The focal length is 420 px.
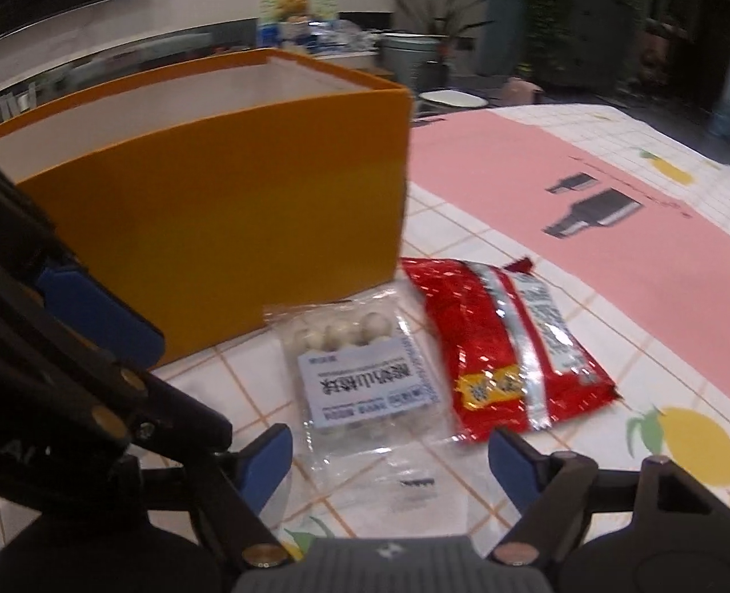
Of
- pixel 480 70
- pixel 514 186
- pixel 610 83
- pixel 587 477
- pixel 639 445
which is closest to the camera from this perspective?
pixel 587 477

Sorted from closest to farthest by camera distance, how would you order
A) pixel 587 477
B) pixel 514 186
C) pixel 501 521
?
1. pixel 587 477
2. pixel 501 521
3. pixel 514 186

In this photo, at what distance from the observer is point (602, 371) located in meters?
0.185

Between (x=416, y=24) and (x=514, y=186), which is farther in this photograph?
(x=416, y=24)

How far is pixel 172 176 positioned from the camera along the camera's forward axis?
0.151m

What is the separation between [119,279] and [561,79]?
3148mm

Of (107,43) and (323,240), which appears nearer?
(323,240)

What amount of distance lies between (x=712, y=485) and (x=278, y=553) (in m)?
0.211

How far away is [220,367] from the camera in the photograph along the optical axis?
0.661 feet

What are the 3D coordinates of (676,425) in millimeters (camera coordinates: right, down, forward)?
(162, 64, 173)

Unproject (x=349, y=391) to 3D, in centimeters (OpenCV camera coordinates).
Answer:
(-0.6, 3.8, 17.1)

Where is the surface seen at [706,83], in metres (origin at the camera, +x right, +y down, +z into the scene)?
(3.749, -2.525, 3.203)

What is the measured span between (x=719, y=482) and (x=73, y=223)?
313 mm

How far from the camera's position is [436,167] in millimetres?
396

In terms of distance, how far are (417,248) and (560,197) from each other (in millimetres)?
179

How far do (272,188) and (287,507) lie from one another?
131 millimetres

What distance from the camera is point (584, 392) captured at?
6.94 inches

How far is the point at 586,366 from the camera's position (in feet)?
0.591

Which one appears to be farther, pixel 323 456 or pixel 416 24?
pixel 416 24

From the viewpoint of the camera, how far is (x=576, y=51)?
7.882 feet

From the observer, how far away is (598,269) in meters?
0.276

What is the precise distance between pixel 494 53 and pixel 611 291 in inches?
109.06

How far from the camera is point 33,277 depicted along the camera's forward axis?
10.8 cm
